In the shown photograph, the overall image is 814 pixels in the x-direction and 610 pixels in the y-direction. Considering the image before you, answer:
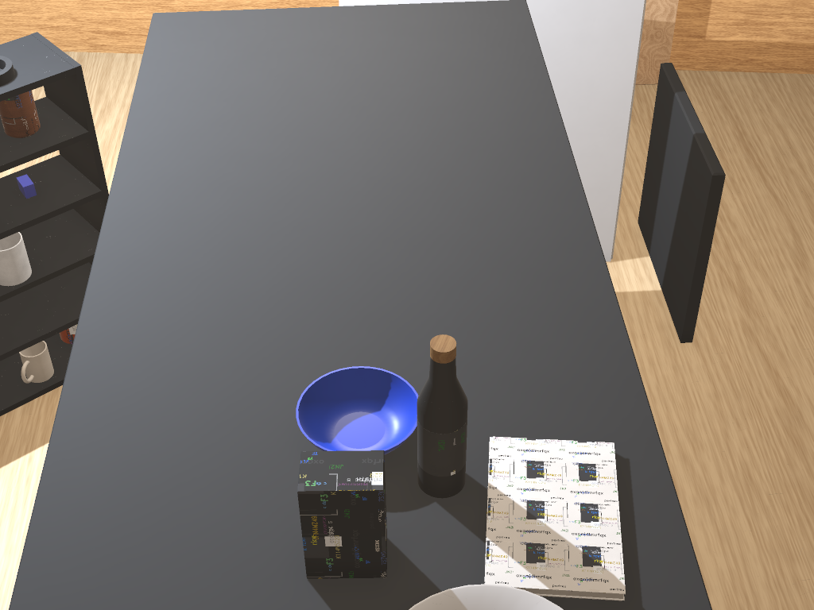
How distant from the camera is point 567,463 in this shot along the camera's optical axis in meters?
1.46

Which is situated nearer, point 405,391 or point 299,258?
point 405,391

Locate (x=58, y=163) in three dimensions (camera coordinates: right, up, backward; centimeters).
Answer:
(-82.9, 33.7, -276.2)

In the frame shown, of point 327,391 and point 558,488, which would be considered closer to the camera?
point 558,488

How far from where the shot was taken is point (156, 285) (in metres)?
1.76

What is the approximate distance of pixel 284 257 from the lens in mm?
1810

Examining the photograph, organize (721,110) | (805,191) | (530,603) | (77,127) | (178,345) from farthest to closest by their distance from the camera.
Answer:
(721,110)
(805,191)
(77,127)
(178,345)
(530,603)

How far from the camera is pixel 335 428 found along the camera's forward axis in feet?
5.00

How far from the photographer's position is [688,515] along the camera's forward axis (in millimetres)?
2551

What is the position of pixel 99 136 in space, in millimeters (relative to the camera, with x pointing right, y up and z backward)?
(-998, 549, -3774)

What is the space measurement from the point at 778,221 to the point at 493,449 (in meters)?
2.17

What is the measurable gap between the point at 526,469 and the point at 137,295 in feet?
2.18

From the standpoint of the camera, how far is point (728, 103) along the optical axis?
12.753 ft

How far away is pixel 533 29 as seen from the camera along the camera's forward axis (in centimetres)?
238.4

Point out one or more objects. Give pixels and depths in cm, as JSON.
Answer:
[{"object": "bottle", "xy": [442, 424], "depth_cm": 135.2}, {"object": "bowl", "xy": [358, 410], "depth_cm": 154.8}]

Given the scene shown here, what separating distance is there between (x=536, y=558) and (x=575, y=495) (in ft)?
0.36

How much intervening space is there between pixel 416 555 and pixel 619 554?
23.6 centimetres

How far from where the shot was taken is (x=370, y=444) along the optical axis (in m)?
1.50
